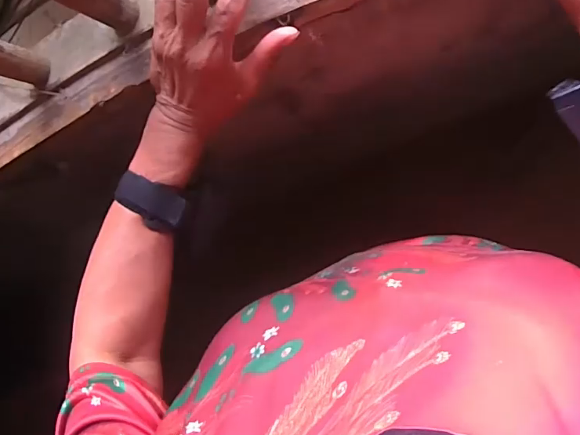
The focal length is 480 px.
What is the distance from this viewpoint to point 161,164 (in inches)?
14.59

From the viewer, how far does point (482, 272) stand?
10.33 inches

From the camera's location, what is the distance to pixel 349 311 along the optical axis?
0.872 feet

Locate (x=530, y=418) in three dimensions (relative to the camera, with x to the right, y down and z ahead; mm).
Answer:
(91, 89, 172)

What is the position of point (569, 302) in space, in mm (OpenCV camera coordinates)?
(141, 50, 220)

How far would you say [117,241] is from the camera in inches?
14.42

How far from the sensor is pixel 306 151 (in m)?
0.75

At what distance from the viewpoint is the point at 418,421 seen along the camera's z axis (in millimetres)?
192

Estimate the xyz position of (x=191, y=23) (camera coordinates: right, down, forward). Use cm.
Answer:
(-7.3, -12.6, 30.6)

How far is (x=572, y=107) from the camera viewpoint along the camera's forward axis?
309mm

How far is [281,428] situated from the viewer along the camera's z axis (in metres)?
0.21

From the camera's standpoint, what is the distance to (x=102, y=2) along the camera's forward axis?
333 mm
